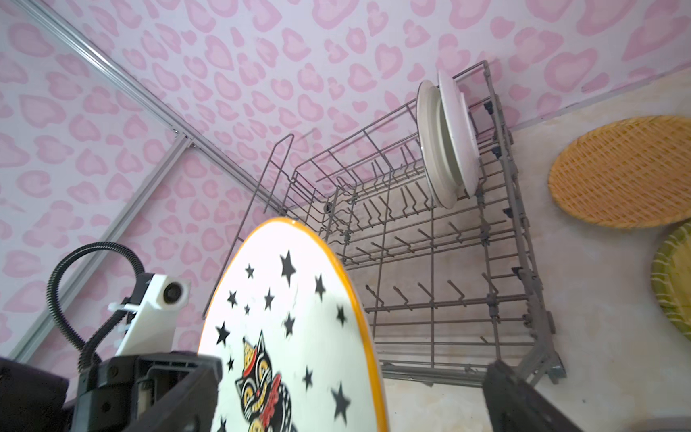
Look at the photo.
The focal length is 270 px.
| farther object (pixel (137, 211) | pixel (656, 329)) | pixel (137, 211) |
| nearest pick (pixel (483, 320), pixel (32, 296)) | pixel (483, 320) |
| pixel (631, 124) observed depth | 397 millimeters |
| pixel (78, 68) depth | 696 millimeters |
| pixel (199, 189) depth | 874 millimeters |
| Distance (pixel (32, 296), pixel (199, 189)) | 430 millimeters |
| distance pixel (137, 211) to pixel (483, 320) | 821 millimeters |
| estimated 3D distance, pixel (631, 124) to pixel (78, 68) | 1151 millimeters |
